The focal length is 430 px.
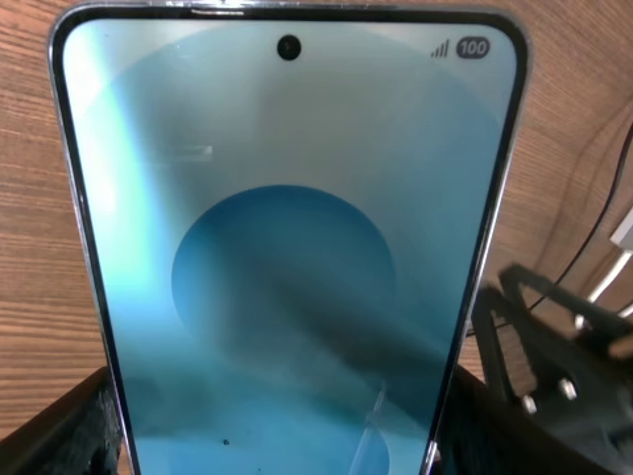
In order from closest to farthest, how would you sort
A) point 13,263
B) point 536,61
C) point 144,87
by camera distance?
point 144,87 < point 13,263 < point 536,61

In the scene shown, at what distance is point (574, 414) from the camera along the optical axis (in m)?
0.21

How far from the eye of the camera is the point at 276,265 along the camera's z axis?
0.247 ft

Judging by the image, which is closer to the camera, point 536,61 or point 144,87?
point 144,87

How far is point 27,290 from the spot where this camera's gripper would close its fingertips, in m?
0.17

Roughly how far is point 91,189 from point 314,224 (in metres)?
0.04

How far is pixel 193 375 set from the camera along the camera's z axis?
0.274ft

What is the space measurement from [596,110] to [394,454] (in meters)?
0.34

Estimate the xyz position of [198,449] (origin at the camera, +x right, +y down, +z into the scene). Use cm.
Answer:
(-2.6, 4.7, 9.2)

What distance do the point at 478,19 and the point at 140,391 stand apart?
0.289 feet

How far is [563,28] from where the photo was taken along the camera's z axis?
0.28 metres

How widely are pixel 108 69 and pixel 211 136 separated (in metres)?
0.02

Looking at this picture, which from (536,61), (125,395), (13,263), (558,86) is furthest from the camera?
(558,86)

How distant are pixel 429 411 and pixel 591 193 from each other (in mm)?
379

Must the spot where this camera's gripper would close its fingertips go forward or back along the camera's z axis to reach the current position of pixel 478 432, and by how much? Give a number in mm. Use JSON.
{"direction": "back", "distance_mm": 20}

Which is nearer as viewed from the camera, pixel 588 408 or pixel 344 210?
pixel 344 210

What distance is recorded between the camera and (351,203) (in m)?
0.07

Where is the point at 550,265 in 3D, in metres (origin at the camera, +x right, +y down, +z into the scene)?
(0.222, 0.027, 0.426)

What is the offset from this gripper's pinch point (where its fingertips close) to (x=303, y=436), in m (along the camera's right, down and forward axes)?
(0.006, 0.010, -0.001)

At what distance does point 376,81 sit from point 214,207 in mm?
32

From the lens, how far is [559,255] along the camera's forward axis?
424mm

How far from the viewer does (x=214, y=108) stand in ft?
0.21

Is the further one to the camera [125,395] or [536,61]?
[536,61]

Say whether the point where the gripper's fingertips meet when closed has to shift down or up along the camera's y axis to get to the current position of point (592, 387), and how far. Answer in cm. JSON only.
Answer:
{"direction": "down", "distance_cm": 3.6}

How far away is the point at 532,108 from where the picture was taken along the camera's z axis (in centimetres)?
30.4

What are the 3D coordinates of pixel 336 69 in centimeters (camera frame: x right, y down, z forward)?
(0.3, -2.5, 6.4)

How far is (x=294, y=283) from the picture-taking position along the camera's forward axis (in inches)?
3.04
